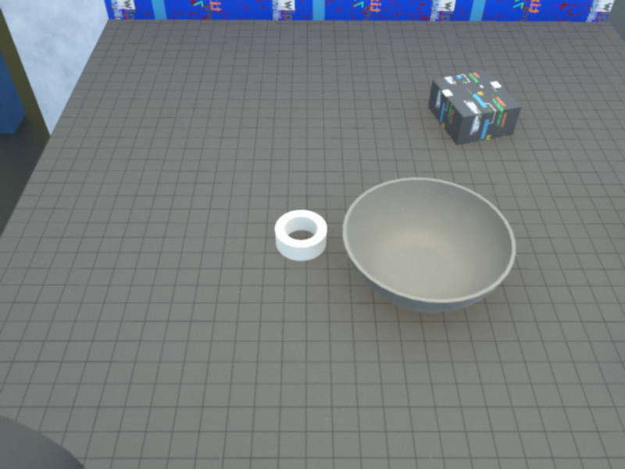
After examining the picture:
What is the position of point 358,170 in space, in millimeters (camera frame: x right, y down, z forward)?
(50, -70, 643)

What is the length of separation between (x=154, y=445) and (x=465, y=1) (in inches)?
30.43

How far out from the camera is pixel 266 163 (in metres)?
0.65

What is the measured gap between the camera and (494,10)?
2.972 feet

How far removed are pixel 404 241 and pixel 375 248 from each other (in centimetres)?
3.2

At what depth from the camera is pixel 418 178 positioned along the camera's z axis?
0.56 meters

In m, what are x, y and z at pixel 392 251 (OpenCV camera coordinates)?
(0.076, 0.016, 0.555)

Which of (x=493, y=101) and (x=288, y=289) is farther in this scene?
(x=493, y=101)

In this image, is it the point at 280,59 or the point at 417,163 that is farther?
the point at 280,59

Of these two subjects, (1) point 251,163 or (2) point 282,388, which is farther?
(1) point 251,163

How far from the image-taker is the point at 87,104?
2.380 feet

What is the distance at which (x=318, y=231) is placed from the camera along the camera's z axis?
0.55 meters

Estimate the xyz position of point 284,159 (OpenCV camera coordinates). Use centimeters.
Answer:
(-3.1, -8.3, 65.4)

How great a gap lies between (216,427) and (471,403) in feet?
0.64

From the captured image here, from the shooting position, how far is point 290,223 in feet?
1.86

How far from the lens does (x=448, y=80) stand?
0.69 metres

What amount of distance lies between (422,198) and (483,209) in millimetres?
59

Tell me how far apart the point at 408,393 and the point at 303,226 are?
0.641ft

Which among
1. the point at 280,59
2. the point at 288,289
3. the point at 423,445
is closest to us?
the point at 423,445

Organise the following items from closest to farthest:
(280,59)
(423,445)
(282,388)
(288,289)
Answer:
1. (423,445)
2. (282,388)
3. (288,289)
4. (280,59)

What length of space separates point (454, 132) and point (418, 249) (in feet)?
0.61

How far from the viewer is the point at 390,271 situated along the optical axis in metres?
0.54

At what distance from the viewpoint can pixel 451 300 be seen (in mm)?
456
